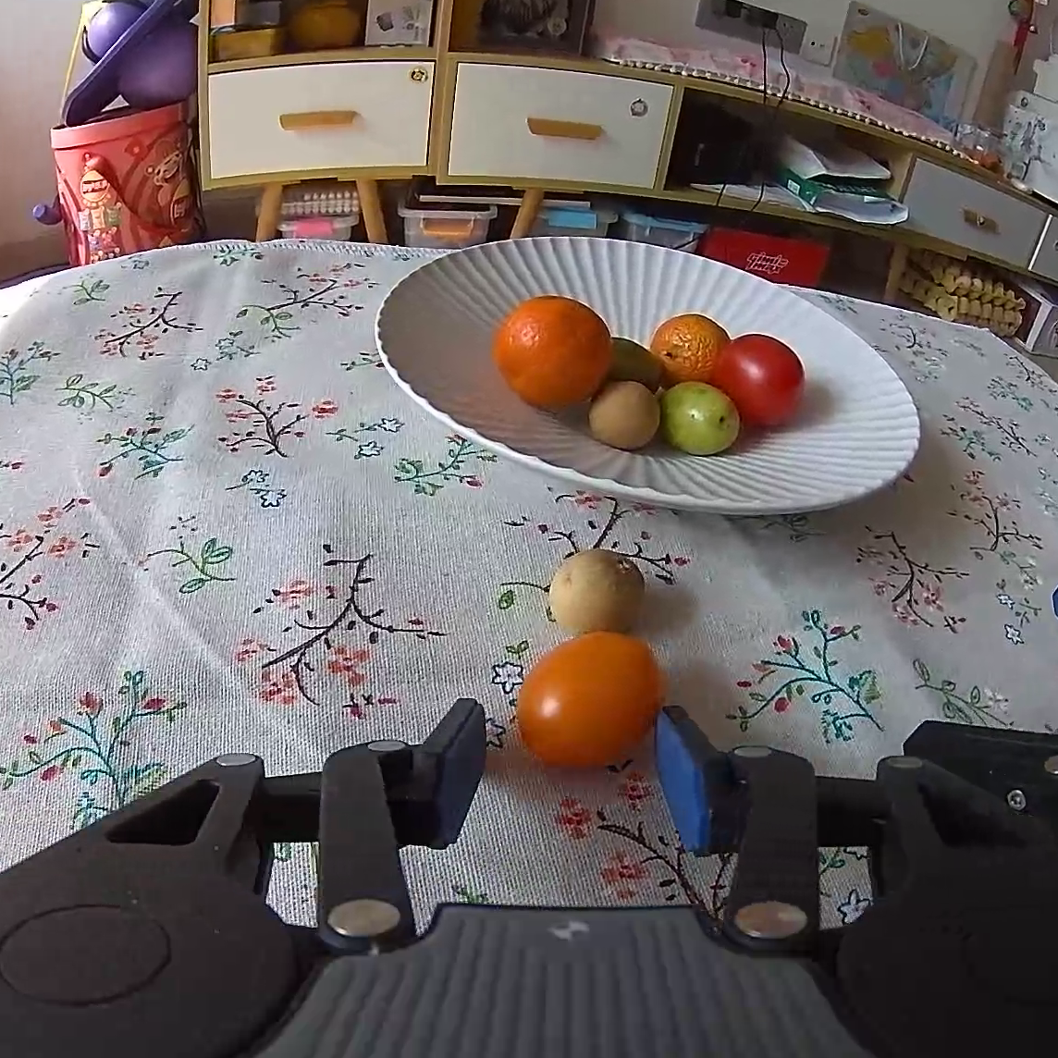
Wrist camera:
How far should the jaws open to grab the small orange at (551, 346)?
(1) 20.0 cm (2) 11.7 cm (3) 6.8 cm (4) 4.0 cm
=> 4
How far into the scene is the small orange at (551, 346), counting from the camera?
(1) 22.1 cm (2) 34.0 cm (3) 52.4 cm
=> 1
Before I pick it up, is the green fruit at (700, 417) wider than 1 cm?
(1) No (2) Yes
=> 2
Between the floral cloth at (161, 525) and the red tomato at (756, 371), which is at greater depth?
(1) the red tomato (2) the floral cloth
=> 1
